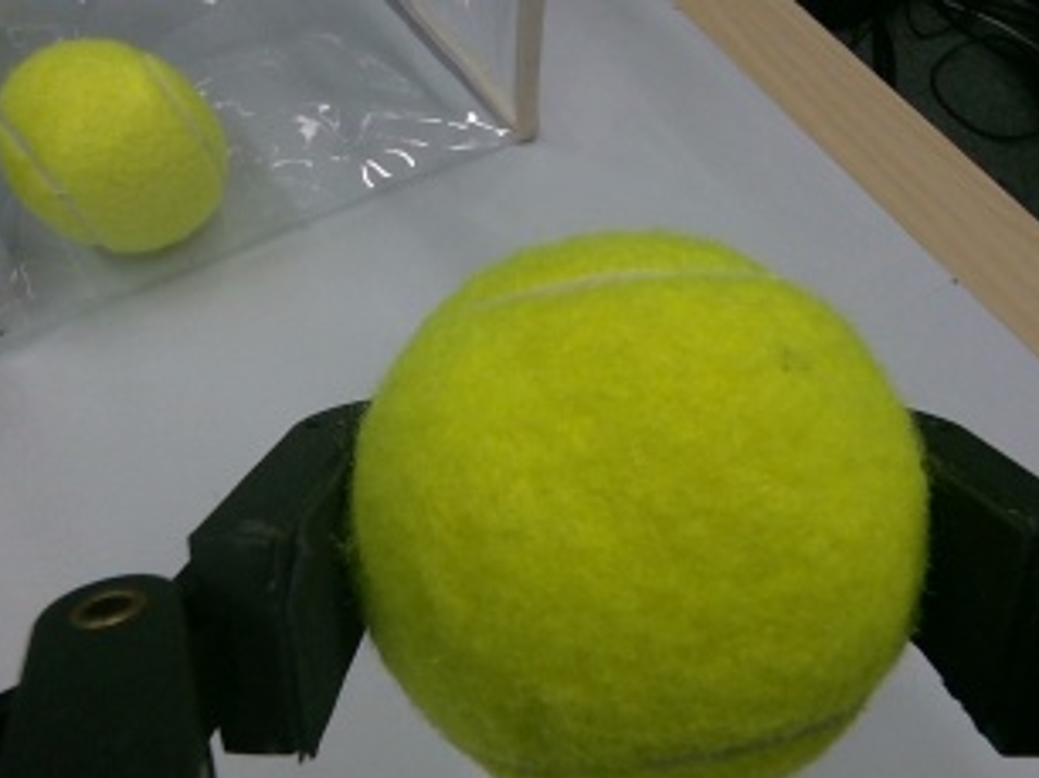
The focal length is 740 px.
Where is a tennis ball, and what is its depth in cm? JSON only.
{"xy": [636, 484], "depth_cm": 6.6}
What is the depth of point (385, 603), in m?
0.076
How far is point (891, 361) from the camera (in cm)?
29.3
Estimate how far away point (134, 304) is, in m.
0.259
